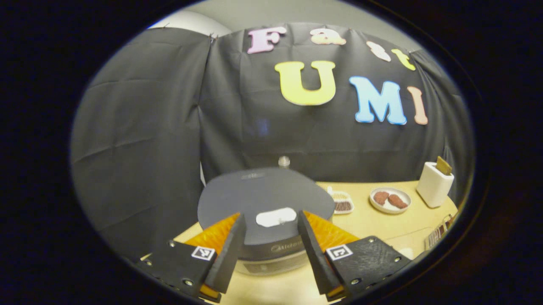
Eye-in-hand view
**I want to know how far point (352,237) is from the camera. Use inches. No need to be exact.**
Maybe 3 in.

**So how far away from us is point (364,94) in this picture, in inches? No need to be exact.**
Close to 23 in.

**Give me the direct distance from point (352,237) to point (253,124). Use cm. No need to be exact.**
That's roughly 75 cm.

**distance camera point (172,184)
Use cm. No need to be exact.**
About 62 cm from the camera.

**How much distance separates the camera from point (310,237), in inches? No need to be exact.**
It's 4 in away.

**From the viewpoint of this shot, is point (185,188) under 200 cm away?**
yes

